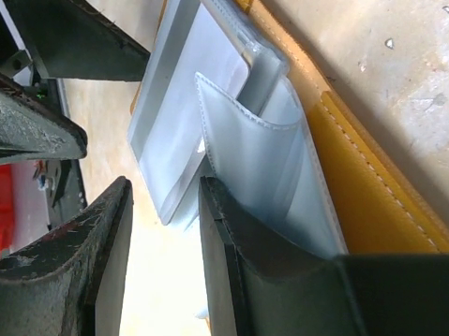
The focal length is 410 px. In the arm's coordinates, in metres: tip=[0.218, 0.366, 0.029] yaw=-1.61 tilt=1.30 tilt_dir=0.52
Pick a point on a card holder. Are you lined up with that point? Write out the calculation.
Card holder: at (259, 144)
Going straight down, the gripper lands at: (181, 183)
Offset right in the image ≈ 0.052 m
Offset up in the image ≈ 0.012 m
Image right, in the arm's axes = (cos(yaw), sin(yaw)) = (cos(-1.61), sin(-1.61)) = (-0.039, -0.999)
Image up, in the arm's axes = (-sin(yaw), cos(yaw)) = (0.999, -0.039)
Move = offset right · image right + offset up · image up = 0.052 · (-0.039, -0.999) + 0.012 · (0.999, -0.039) = (0.010, -0.052) m
Target = tip + move = (0.218, 0.366) + (0.010, -0.052) = (0.228, 0.314) m
Length of the move = √(0.010² + (-0.052)²) = 0.053 m
Lined up (within 0.02 m)? 0.053 ≥ 0.02, so no
